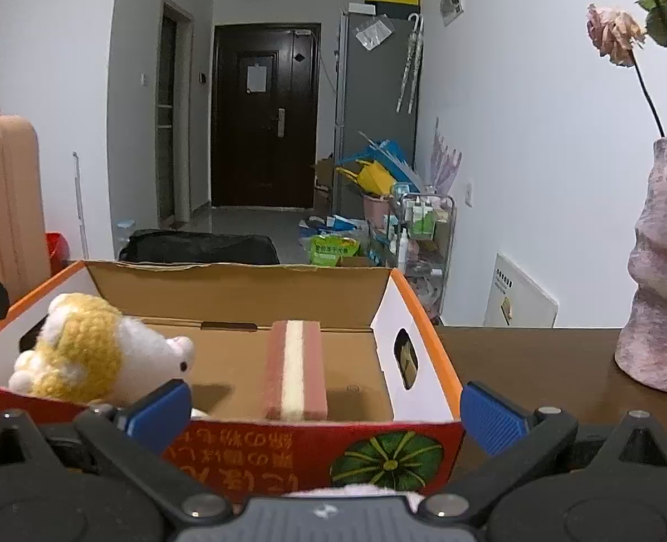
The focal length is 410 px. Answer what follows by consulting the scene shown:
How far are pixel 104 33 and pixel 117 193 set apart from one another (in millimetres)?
1099

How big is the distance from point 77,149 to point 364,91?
1.956 meters

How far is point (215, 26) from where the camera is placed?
392.6cm

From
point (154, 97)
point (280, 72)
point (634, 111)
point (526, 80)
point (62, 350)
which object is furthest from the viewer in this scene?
point (280, 72)

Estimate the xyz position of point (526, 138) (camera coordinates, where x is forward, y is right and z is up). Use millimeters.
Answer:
(1116, 583, 406)

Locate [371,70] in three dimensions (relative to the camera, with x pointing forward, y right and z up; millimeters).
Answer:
(2580, 257, 1360)

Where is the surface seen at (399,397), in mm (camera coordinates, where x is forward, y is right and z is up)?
(295, 49, -93)

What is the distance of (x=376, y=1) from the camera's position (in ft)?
8.245

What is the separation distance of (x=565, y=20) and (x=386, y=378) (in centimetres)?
103.4

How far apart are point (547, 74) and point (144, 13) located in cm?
279.5

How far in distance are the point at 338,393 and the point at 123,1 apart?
291.7 centimetres

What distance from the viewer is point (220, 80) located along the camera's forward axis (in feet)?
13.708

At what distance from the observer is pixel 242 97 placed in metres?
4.254

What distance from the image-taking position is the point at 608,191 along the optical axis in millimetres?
723

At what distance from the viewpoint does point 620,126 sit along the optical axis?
2.154ft

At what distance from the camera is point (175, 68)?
342.3cm

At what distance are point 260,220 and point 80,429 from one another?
423.6 cm

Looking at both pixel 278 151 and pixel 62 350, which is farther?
pixel 278 151

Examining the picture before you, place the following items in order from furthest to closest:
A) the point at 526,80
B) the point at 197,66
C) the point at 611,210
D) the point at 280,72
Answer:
the point at 280,72 → the point at 197,66 → the point at 526,80 → the point at 611,210

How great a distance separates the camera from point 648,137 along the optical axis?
1.873 ft

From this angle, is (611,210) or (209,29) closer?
(611,210)

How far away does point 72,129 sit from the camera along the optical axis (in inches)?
86.31

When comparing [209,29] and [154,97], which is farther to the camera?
[209,29]
